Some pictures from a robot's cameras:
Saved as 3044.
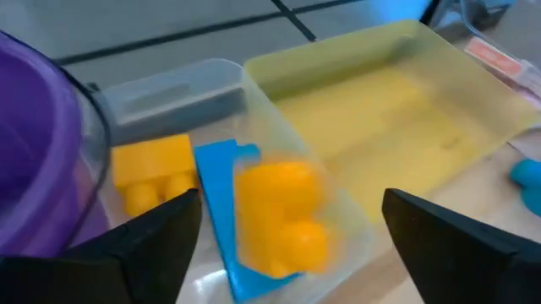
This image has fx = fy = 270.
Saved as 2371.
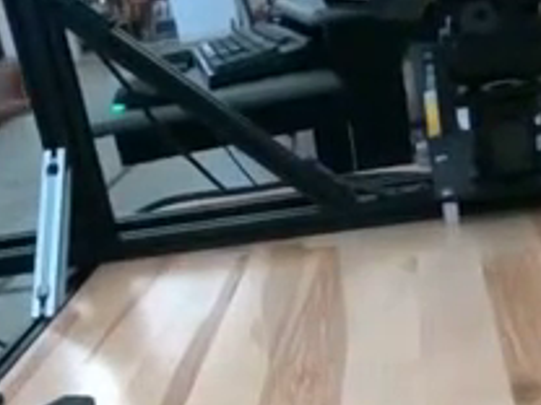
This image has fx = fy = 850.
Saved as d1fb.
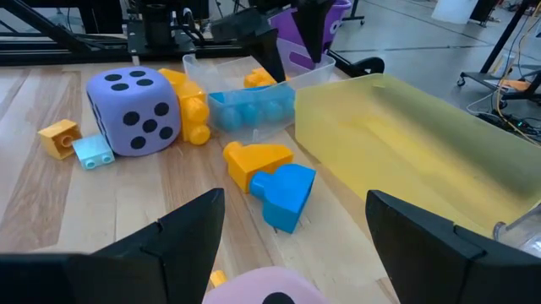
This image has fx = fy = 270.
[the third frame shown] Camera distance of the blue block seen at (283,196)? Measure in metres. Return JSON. {"result_m": 0.256}
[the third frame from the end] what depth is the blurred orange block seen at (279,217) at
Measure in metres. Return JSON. {"result_m": 0.171}
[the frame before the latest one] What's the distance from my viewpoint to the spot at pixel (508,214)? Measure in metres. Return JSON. {"result_m": 0.681}
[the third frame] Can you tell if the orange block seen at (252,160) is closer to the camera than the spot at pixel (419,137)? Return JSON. {"result": true}
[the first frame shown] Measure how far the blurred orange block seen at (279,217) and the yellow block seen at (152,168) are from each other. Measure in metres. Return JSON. {"result_m": 0.113}
